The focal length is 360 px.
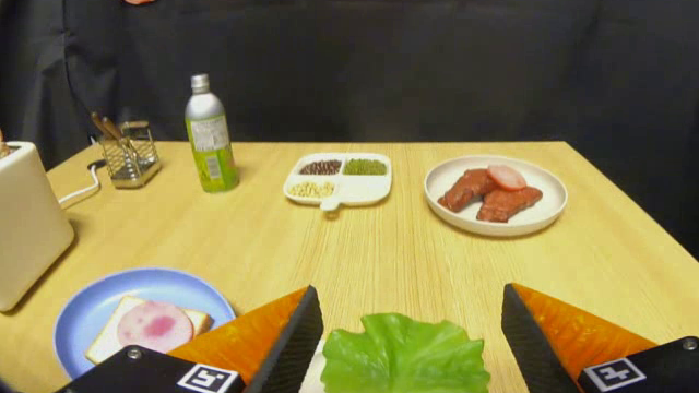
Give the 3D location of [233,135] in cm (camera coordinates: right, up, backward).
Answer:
(-29.4, 16.3, -85.2)

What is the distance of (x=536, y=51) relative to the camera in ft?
1.958

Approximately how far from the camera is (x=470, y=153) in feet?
2.108

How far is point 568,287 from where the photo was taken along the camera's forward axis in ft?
1.021

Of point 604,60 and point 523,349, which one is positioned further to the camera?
point 604,60

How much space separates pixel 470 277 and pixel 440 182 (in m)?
0.206

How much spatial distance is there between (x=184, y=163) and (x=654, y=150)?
106.8 cm

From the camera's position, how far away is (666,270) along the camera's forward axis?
0.288m

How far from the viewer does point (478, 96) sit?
0.679 metres

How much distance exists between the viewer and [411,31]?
626mm

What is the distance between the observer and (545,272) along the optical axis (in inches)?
13.39

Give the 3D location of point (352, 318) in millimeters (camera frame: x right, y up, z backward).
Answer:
(-1, -132, -322)

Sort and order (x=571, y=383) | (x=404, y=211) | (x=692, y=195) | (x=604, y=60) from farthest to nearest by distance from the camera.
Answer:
1. (x=692, y=195)
2. (x=604, y=60)
3. (x=404, y=211)
4. (x=571, y=383)

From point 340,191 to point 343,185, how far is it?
0.019m

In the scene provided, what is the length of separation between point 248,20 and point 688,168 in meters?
1.176

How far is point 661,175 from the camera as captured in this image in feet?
2.155

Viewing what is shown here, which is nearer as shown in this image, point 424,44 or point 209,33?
point 424,44

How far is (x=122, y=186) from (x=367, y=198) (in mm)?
440

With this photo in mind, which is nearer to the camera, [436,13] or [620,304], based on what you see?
[620,304]

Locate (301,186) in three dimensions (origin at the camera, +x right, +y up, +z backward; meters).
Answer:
(-0.072, 0.017, -0.536)

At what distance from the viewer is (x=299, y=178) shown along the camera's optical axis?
1.826 ft

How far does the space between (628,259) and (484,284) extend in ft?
0.613

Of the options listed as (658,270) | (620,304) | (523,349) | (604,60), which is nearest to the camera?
(523,349)
